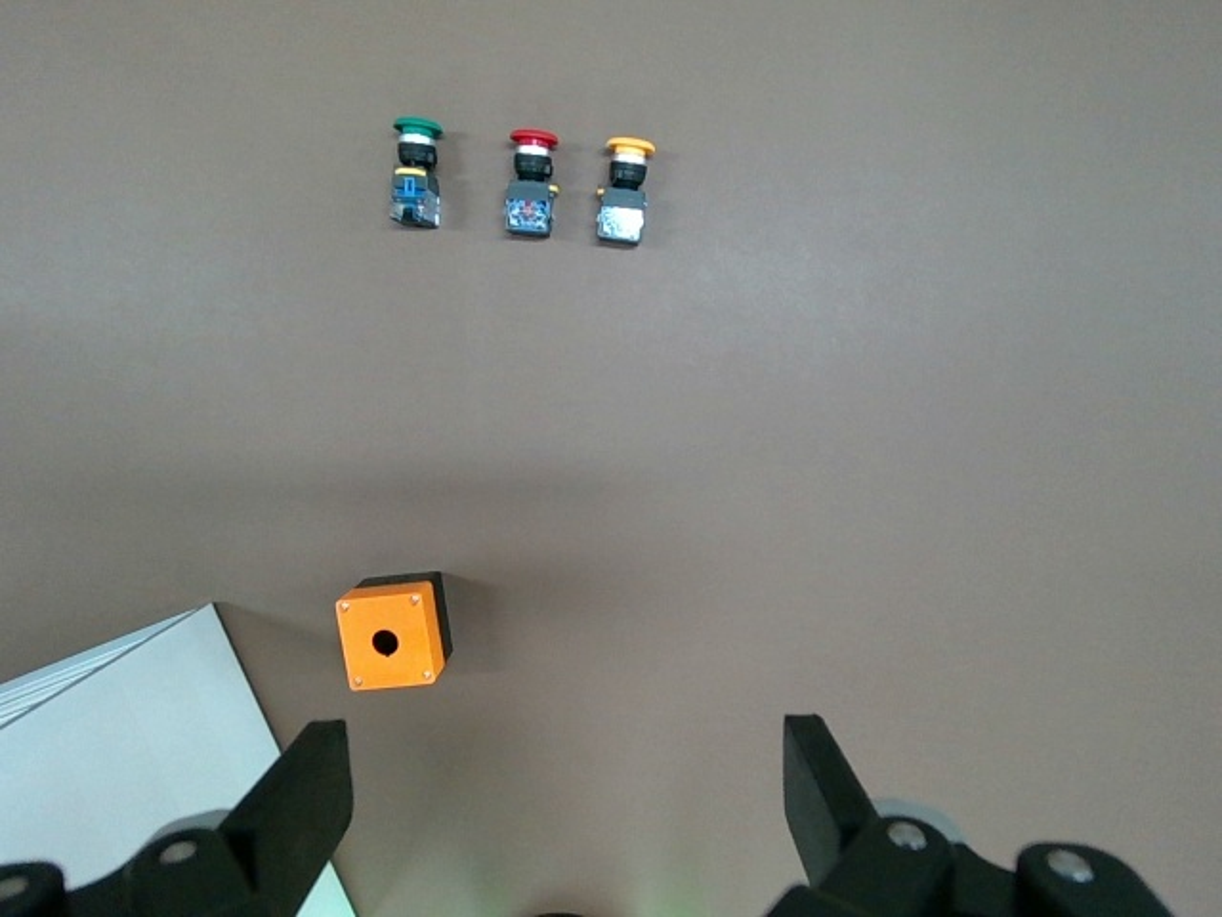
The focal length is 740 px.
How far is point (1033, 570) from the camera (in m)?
0.64
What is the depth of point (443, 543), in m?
0.65
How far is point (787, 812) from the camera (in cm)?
14.4
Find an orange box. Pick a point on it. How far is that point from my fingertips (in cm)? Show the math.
Where the fingertips would meet: at (566, 730), depth ≈ 16.4 cm
Orange box: at (392, 619), depth ≈ 59.4 cm
Ahead = object depth - fingertip depth = 59.4 - 16.4 = 43.0 cm
Right of the fingertips ≈ -16.9 cm
Down from the fingertips ≈ 6.8 cm
Distance = √(ahead² + right² + down²) = √(43.0² + (-16.9)² + 6.8²) = 46.7 cm
